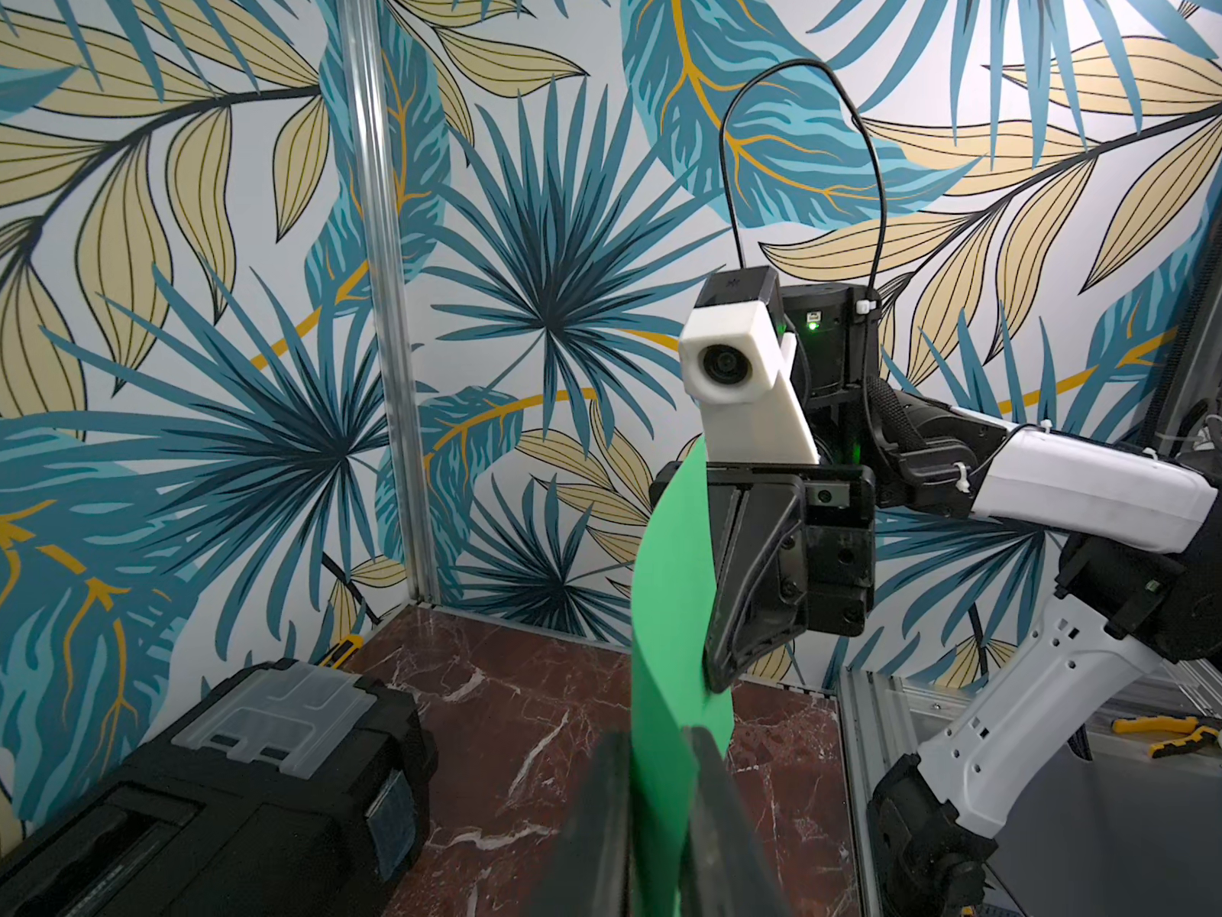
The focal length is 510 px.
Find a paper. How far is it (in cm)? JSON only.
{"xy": [670, 775], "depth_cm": 7.6}
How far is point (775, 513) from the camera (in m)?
0.207
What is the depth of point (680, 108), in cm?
61.4
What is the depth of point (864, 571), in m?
0.224
